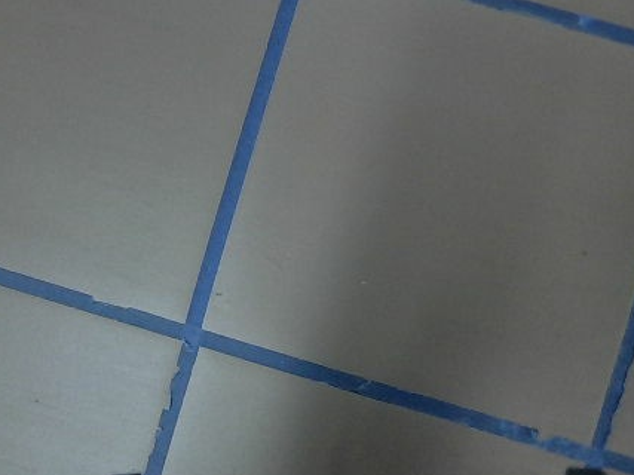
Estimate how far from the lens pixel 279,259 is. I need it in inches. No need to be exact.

16 in.

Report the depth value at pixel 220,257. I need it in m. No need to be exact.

0.41 m.

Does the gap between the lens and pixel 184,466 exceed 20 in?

No.

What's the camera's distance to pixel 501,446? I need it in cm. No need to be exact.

40 cm.

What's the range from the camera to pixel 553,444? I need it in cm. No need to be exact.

40 cm.

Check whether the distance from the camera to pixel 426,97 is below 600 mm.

Yes.

